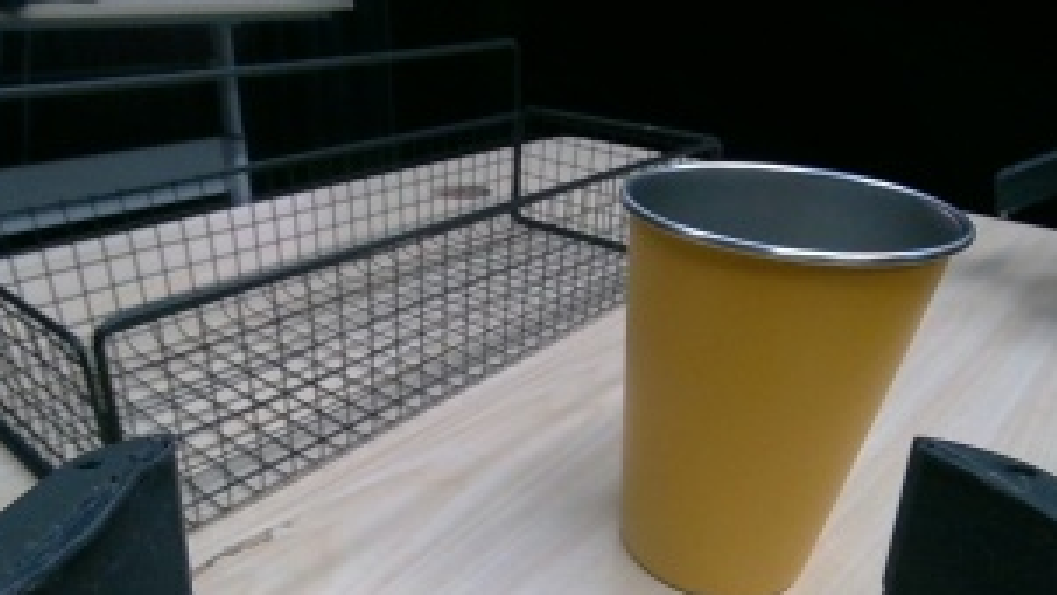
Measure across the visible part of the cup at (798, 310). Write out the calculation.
Actual size ≈ 12.1 cm
Endpoints: (798, 166), (798, 572)
Size in pixels = 572 - 166 = 406 px
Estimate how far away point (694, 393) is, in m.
0.190
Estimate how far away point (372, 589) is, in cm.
23.0
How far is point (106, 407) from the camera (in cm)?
20.4
